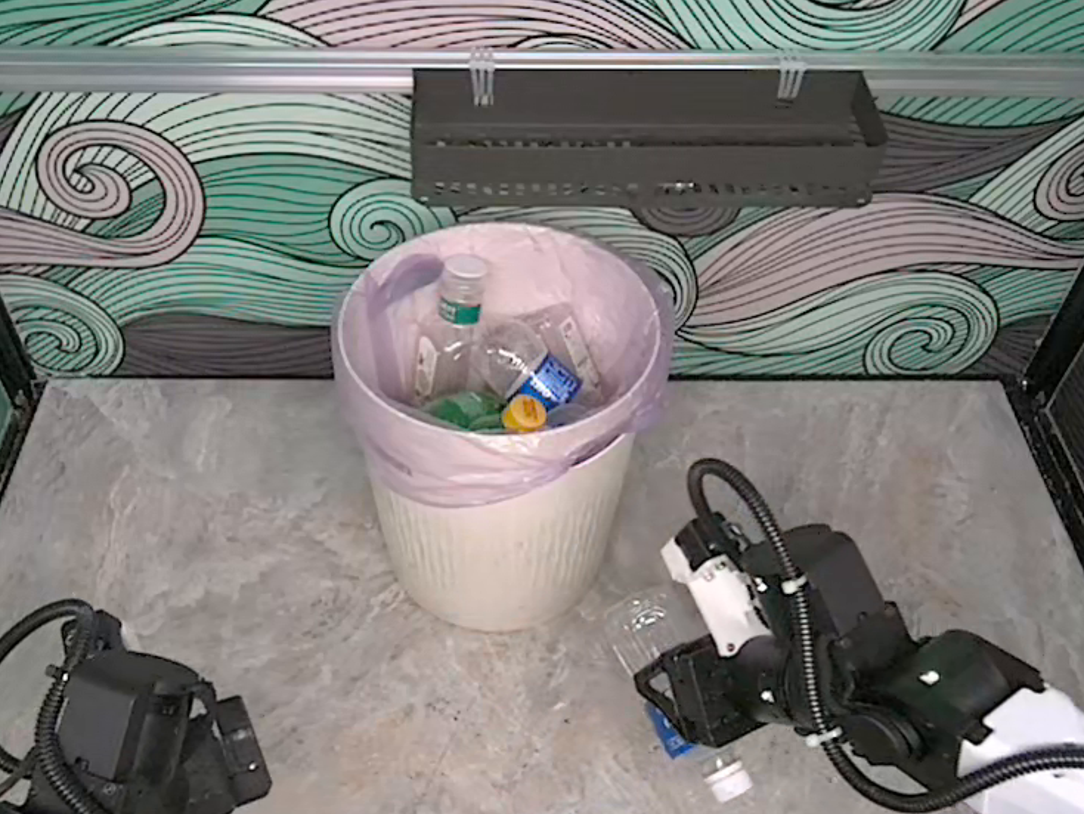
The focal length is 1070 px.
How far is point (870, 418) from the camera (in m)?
1.20
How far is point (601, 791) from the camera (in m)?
0.93
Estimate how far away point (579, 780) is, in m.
0.93
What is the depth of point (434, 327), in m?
0.98
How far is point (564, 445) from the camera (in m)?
0.80
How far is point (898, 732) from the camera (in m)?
0.56
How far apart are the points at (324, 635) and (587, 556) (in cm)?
26.4
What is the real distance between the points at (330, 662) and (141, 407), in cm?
41.3
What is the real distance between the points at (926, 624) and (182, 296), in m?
0.83
